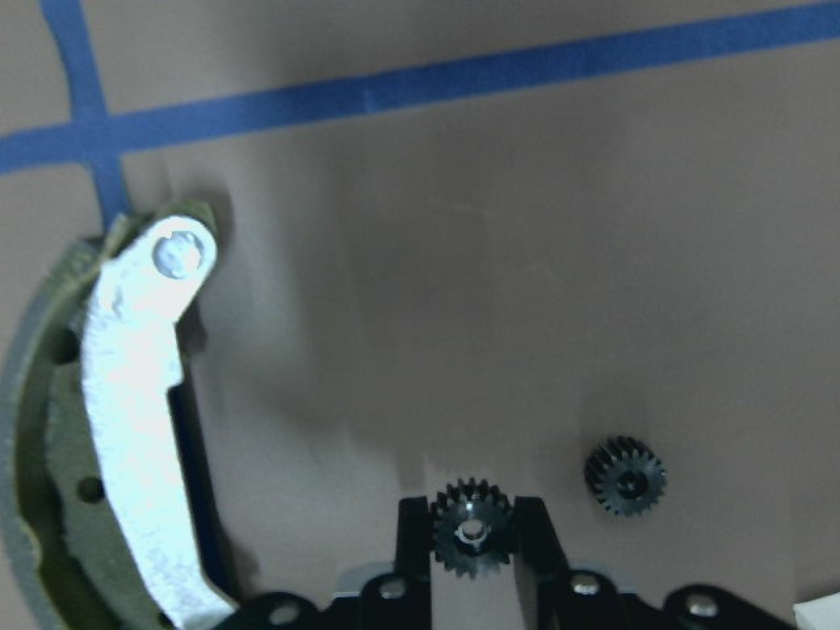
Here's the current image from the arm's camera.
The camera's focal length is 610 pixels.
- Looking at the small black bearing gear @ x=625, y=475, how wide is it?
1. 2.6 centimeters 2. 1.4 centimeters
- 1.
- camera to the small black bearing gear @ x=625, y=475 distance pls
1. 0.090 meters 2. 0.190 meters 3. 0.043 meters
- 2.
